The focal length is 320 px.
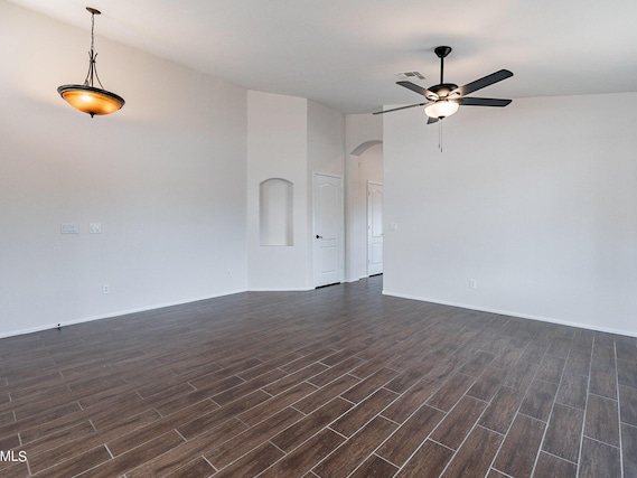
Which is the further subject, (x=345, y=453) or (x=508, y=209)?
(x=508, y=209)

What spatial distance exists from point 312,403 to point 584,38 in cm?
400

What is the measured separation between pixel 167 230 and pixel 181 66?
2.49 meters

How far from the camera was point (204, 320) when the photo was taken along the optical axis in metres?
4.09

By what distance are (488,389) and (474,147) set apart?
11.9ft

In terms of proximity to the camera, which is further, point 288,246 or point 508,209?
point 288,246

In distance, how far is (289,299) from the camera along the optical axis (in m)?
5.30

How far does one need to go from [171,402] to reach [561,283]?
4758 mm

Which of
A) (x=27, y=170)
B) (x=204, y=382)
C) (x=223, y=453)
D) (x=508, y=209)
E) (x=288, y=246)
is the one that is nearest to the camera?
(x=223, y=453)

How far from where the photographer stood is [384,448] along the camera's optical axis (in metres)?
1.83

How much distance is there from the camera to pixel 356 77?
4640 millimetres

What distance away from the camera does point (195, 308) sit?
15.2 feet

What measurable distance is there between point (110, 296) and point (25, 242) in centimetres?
112

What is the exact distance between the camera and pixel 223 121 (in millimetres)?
5419

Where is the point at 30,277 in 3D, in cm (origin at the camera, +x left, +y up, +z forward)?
(328, -43, 348)

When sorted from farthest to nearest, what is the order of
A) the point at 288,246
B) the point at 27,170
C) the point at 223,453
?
the point at 288,246
the point at 27,170
the point at 223,453

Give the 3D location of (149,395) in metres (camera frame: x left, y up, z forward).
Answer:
(1.25, -1.15, 2.29)

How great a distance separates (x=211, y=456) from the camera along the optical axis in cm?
170

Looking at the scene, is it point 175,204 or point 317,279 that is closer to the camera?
point 175,204

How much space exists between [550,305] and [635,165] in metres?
1.93

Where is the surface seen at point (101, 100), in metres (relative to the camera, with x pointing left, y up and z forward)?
(2.26, 1.44, 3.21)

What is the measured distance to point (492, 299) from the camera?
4817 mm

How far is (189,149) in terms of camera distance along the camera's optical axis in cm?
495
